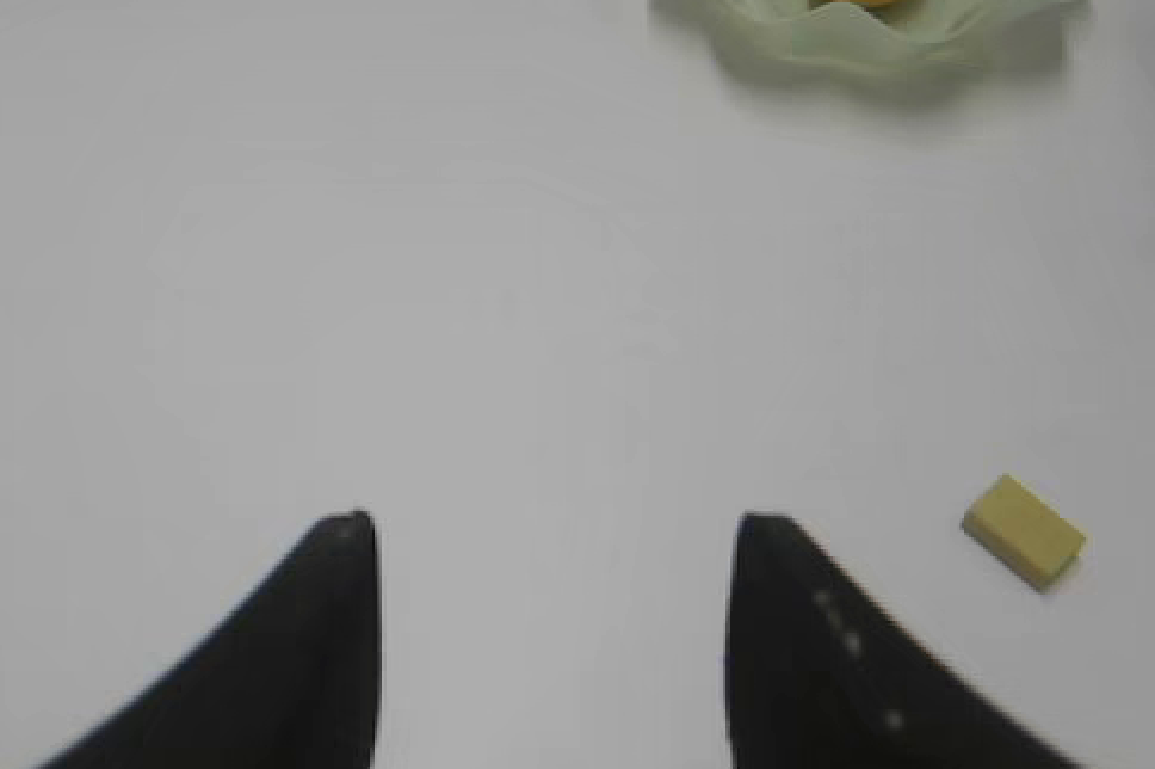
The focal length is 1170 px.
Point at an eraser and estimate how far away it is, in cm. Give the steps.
Pixel: (1010, 519)
Opposite edges: (1000, 559), (1045, 506)
Apparent size = sqrt((1045 - 1000)**2 + (559 - 506)**2) = 70 px
True size ~ 2.3 cm
Distance from the camera = focal length * true size / apparent size = 1170 * 2.3 / 70 = 38.4 cm
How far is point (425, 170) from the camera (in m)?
0.51
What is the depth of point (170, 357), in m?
0.44
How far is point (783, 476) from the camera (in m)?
0.41
